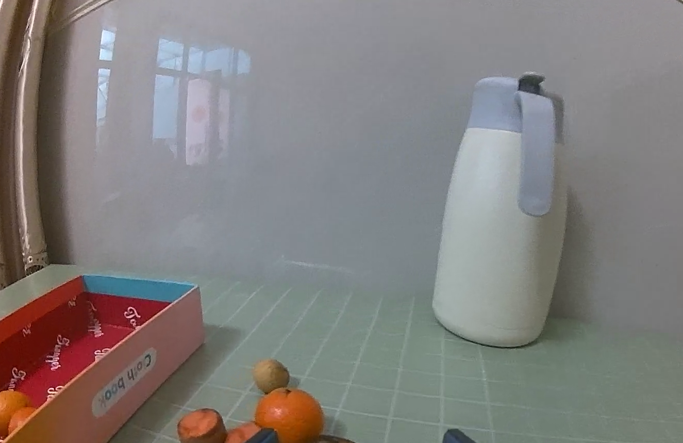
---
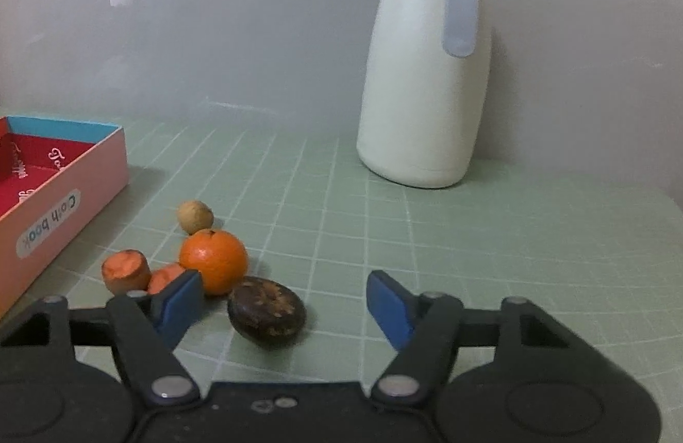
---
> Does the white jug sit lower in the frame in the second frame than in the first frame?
No
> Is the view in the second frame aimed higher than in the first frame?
No
